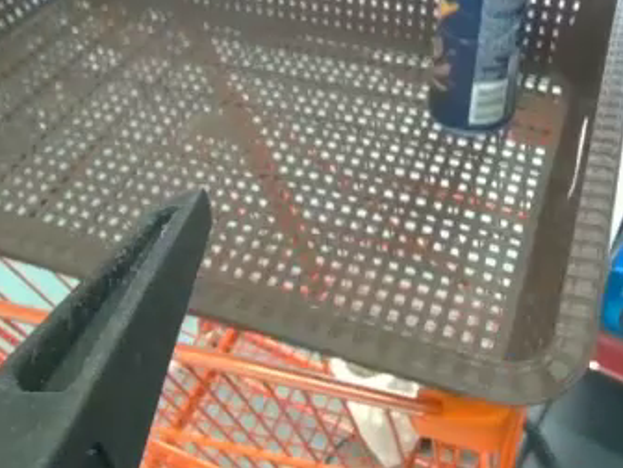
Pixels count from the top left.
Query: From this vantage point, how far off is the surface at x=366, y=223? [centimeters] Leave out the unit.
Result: 38.0
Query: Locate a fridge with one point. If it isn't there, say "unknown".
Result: unknown
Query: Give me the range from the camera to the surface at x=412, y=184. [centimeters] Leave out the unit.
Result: 39.9
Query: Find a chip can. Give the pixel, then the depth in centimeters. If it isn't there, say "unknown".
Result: x=481, y=19, 35.5 centimeters
